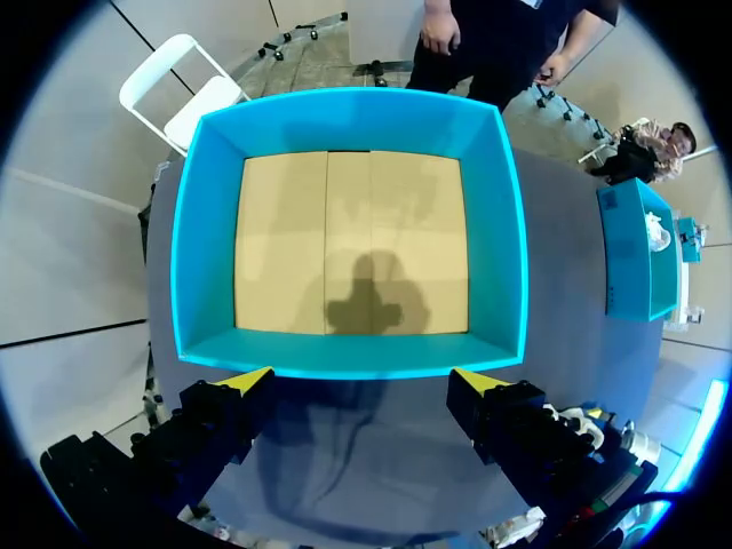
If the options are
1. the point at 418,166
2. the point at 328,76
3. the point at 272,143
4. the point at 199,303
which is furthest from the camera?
the point at 328,76

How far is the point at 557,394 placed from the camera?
34.6 centimetres

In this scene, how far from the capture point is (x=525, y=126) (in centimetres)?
111.9

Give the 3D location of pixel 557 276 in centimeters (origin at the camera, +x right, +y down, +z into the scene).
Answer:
(36.3, -0.7, 34.7)

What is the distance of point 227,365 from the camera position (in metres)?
0.204

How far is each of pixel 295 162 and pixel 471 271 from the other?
31.5 centimetres

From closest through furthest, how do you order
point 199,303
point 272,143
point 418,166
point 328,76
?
point 199,303
point 272,143
point 418,166
point 328,76

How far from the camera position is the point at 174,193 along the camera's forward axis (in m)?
0.342

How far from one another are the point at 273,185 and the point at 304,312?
0.659 feet

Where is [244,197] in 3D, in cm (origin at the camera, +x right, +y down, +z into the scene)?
(-19.1, -13.2, 33.7)

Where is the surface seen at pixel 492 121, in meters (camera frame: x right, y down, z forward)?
(0.154, -0.189, 0.213)

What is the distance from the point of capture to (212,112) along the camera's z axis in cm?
20.5

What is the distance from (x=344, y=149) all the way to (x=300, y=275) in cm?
20.5

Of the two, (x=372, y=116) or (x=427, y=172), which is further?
(x=427, y=172)

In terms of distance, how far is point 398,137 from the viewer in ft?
0.981

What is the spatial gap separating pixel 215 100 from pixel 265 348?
1129 millimetres

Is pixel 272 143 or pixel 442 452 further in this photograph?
pixel 442 452

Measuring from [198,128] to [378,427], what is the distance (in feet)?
1.657

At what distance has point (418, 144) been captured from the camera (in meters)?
0.314

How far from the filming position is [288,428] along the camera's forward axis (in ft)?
1.120

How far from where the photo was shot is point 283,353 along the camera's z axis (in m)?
0.242

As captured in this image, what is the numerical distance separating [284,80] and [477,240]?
1645 mm

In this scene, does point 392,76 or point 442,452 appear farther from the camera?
point 392,76
